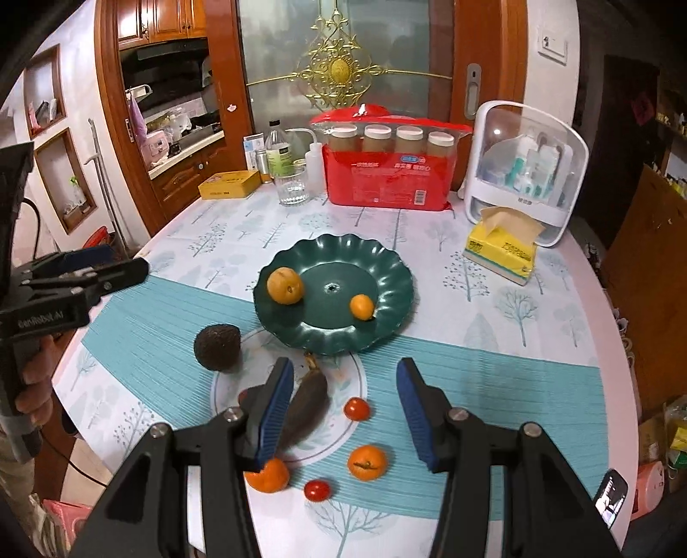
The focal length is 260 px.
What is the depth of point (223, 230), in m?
0.561
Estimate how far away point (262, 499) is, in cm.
21.1
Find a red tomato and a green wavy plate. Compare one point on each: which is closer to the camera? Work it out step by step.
Red tomato: pixel (316, 491), depth: about 20.4 cm
Green wavy plate: pixel (337, 268), depth: about 44.0 cm
Compare the depths: 20.4 < 44.0
Closer to the camera: red tomato
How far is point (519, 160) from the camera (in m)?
0.440
